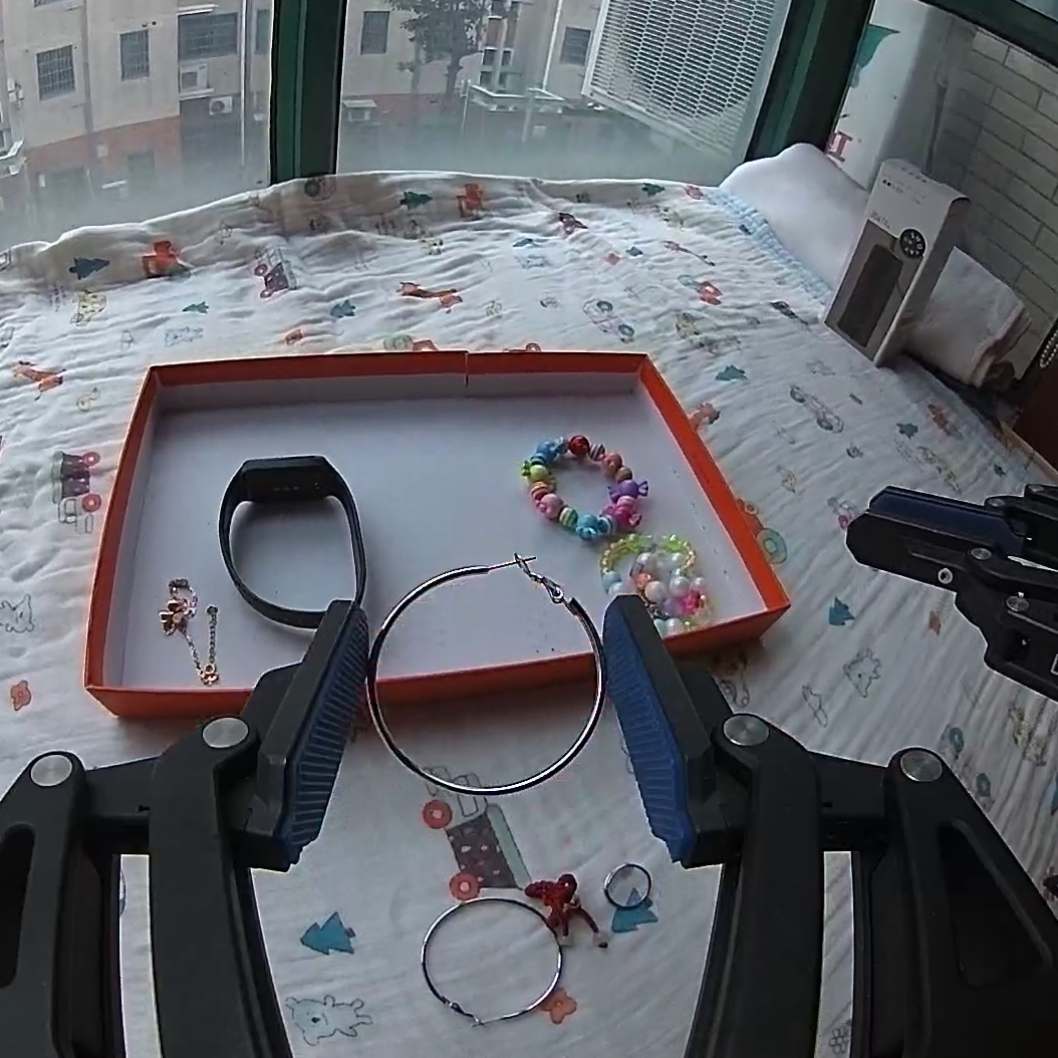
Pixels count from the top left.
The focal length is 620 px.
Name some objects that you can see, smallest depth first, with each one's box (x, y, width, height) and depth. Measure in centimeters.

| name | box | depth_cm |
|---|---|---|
| red figurine charm | [524, 873, 84, 76] | 17.2 |
| black fitness band | [219, 456, 147, 174] | 28.3 |
| colorful beaded bracelet | [598, 533, 112, 97] | 28.9 |
| colorful beaded bracelet | [521, 435, 126, 107] | 31.0 |
| orange shallow box | [84, 351, 705, 367] | 33.7 |
| air conditioner outdoor unit | [179, 63, 31, 31] | 38.2 |
| white product box | [826, 160, 144, 204] | 40.0 |
| white folded cloth | [720, 144, 310, 242] | 46.9 |

